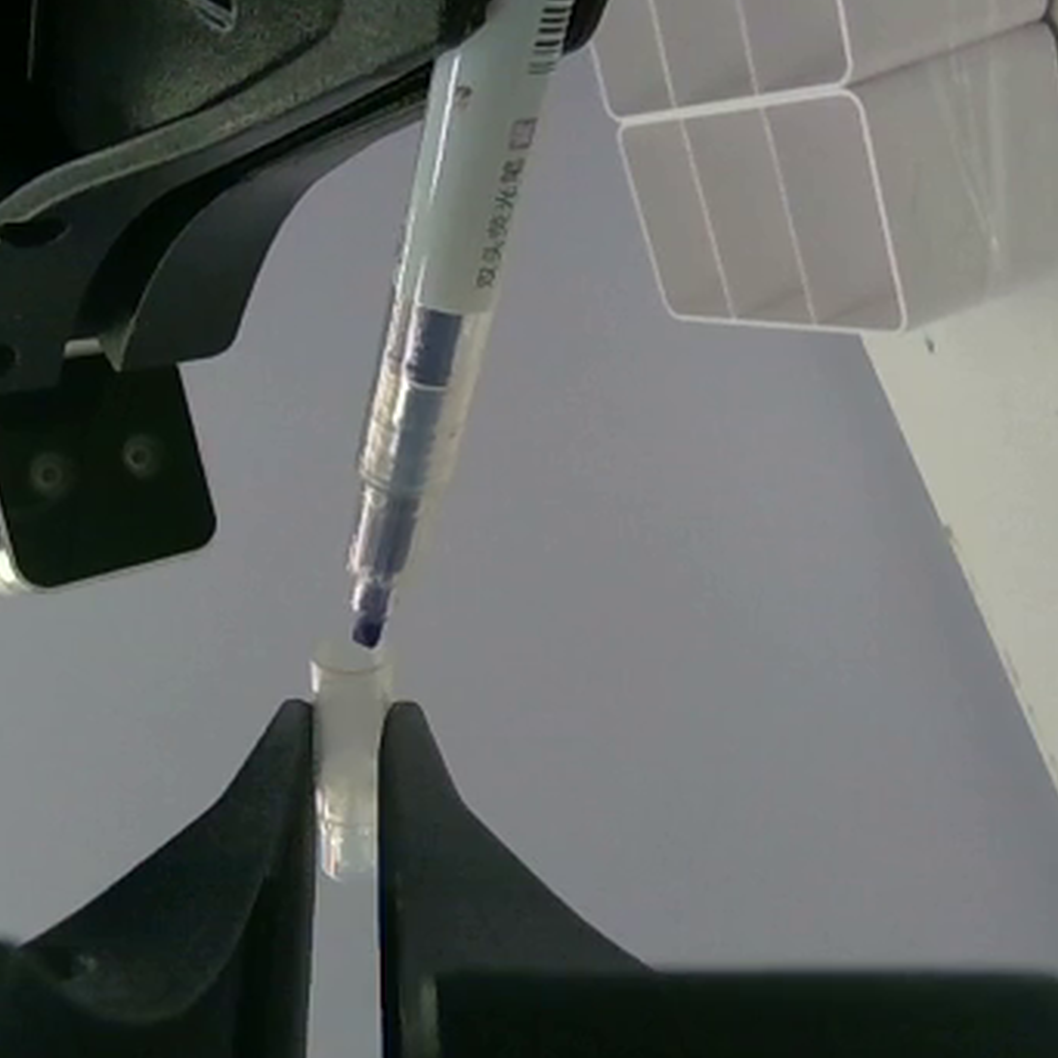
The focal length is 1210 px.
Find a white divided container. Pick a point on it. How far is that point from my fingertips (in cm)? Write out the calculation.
Where the fingertips would meet: pixel (345, 771), depth ≈ 14.8 cm
White divided container: pixel (898, 199), depth ≈ 43.4 cm
Forward = object depth - fingertip depth = 43.4 - 14.8 = 28.6 cm
Right of the fingertips ≈ 18.4 cm
Down from the fingertips ≈ -15.9 cm
Straight-line distance = √(forward² + right² + down²) = √(28.6² + 18.4² + (-15.9)²) = 37.5 cm
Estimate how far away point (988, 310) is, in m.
0.552
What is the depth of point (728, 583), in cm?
77.9
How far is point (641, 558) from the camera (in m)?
0.797
